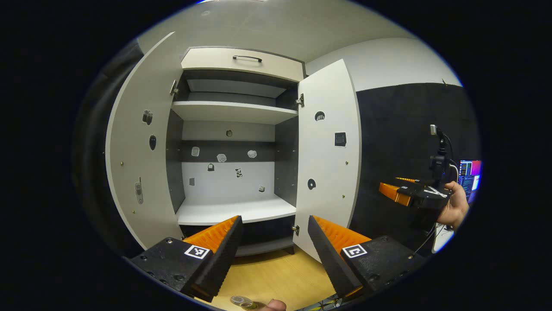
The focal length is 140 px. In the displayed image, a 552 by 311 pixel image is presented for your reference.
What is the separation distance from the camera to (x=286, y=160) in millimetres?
603

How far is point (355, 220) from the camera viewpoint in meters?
0.844

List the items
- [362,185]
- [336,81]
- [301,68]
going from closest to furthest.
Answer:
[336,81] → [301,68] → [362,185]

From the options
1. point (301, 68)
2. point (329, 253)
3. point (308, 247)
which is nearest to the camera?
point (329, 253)

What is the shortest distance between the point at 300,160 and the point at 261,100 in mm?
458

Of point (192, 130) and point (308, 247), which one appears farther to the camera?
point (192, 130)

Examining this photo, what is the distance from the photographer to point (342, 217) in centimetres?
28.4

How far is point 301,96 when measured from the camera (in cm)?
47.3

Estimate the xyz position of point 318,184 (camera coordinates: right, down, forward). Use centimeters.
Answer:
(12.7, 9.1, 38.2)

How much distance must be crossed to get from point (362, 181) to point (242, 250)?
3.022 feet

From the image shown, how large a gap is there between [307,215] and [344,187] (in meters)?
0.194

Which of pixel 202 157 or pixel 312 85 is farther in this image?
pixel 202 157

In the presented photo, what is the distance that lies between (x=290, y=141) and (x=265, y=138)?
18.6 centimetres

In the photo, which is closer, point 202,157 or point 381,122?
point 202,157

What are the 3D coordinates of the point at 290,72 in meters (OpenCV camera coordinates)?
(0.064, -0.400, 0.470)

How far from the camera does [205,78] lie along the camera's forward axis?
1.367ft

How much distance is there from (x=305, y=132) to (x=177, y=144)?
513 millimetres

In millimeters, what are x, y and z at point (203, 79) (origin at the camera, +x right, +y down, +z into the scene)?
(-291, -359, 419)

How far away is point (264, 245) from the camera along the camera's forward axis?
1.544 feet

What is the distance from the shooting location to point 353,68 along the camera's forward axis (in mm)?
1377

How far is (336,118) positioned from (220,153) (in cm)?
51.5

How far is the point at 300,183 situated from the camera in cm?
46.7

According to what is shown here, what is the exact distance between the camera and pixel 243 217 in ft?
1.416
